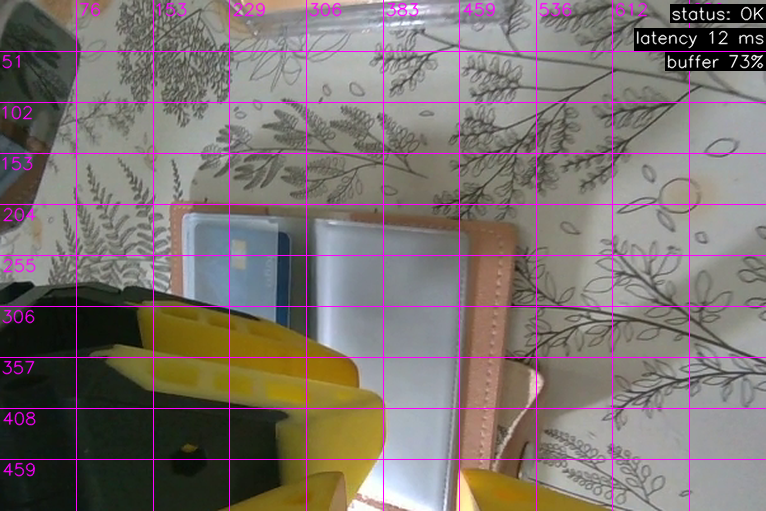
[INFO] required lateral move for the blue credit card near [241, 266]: left
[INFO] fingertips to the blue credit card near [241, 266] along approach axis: 11.0cm
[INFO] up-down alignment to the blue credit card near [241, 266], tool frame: 0.4cm up
